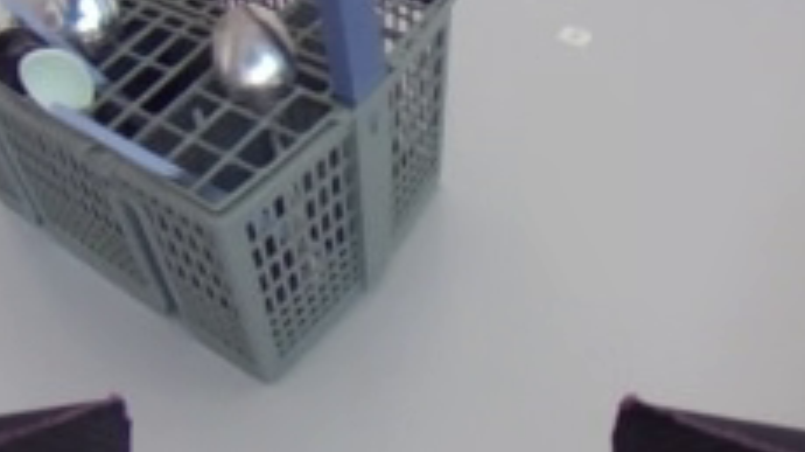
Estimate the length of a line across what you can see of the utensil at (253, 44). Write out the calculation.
Real size ~ 3.4 cm
Edges: (253, 8), (253, 106)
Size in pixels = 106 - 8 = 98 px
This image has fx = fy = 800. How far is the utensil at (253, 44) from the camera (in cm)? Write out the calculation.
Depth = focal length * real size / size in pixels = 800 * 3.4 / 98 = 27.8 cm
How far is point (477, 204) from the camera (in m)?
0.40
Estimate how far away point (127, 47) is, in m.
0.30
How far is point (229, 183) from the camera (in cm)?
26.3
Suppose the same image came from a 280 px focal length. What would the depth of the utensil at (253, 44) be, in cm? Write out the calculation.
Depth = focal length * real size / size in pixels = 280 * 3.4 / 98 = 9.7 cm
